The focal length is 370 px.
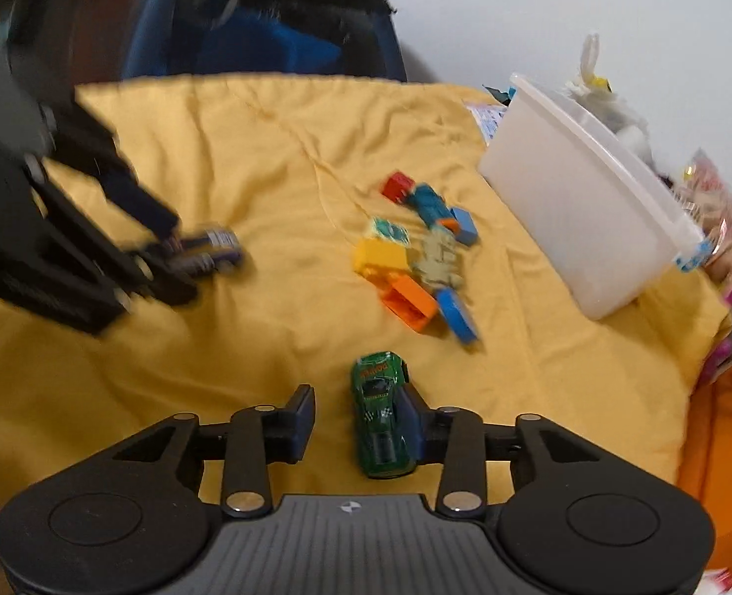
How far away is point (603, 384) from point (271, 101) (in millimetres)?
429

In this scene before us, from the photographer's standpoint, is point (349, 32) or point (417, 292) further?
point (349, 32)

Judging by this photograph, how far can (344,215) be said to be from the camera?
27.4cm

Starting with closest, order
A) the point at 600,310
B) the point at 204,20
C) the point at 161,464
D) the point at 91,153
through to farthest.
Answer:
1. the point at 161,464
2. the point at 91,153
3. the point at 600,310
4. the point at 204,20

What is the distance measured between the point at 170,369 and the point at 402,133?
1.174ft

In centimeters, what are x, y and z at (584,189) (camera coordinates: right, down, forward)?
(21.6, -10.8, 30.8)

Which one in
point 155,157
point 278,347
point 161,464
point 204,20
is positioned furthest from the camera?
point 204,20

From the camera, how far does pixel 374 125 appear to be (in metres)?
0.379

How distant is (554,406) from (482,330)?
7.9 cm

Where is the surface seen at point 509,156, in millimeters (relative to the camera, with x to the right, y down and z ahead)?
(167, -165, 386)

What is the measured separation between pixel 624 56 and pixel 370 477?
898 millimetres

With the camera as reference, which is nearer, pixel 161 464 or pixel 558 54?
pixel 161 464

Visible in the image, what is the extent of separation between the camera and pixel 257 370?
0.174 m

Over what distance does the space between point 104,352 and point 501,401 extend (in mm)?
230

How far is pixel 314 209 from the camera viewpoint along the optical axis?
26.7cm

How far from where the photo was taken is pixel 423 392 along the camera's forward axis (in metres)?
0.204

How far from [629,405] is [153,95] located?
54.2 centimetres

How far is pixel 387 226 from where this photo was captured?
0.265 m

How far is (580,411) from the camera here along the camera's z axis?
242mm

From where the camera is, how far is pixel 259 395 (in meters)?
0.166

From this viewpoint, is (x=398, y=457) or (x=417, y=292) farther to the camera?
(x=417, y=292)

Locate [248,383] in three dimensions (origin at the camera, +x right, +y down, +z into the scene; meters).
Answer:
(-0.056, 0.041, 0.167)

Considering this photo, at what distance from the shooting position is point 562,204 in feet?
1.106
